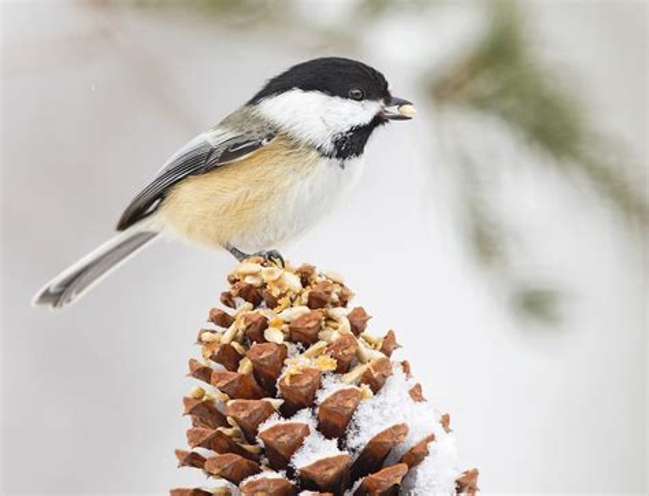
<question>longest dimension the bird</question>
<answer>about 126 mm</answer>
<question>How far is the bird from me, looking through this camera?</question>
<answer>about 394 mm</answer>
